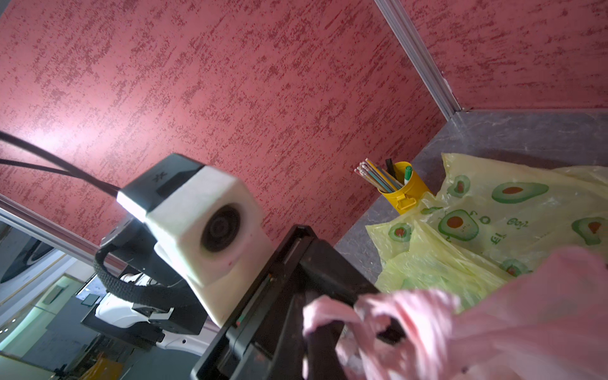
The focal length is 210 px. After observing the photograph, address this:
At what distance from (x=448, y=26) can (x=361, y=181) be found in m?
0.427

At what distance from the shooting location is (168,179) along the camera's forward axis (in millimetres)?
78

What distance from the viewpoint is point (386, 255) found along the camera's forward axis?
481 mm

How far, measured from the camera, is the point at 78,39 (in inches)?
18.60

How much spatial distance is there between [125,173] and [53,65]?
254mm

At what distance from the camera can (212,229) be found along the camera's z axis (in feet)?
0.262

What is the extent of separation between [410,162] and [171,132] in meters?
0.711

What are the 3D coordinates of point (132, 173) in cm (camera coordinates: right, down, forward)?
(-45.1, -3.2, 57.2)

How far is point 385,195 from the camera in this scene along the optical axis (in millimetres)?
509

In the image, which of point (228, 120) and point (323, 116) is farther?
point (323, 116)

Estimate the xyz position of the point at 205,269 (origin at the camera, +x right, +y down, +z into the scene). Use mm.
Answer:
(-37, 30, 83)

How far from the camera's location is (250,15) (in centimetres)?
52.2

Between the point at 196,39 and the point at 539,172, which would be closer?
the point at 539,172

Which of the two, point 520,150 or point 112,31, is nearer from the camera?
point 520,150

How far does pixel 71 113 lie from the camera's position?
509 millimetres

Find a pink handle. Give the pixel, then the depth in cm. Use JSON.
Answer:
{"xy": [332, 309], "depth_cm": 9.5}

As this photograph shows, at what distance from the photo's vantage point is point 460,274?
1.158 feet

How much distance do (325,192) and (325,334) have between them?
25.08 inches
